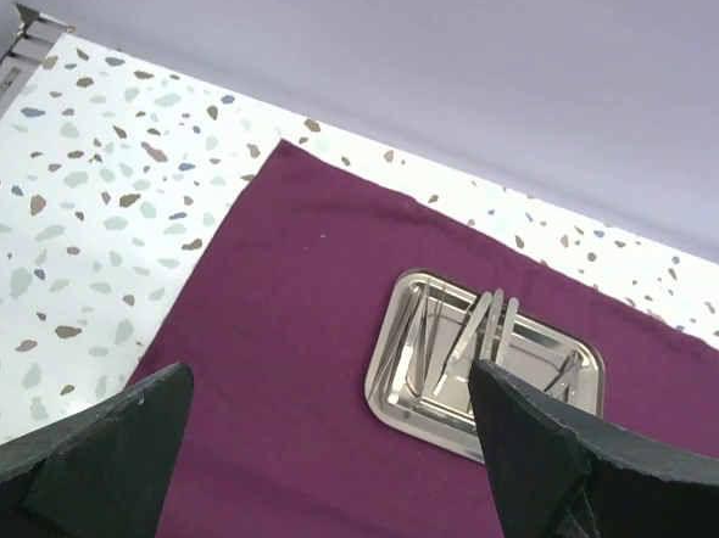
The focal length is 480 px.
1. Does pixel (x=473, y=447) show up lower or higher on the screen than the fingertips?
lower
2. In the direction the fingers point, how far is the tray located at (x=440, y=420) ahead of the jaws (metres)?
0.118 m
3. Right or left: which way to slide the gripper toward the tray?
right
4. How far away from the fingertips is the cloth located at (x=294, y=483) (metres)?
0.270 m
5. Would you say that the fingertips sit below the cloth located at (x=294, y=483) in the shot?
no
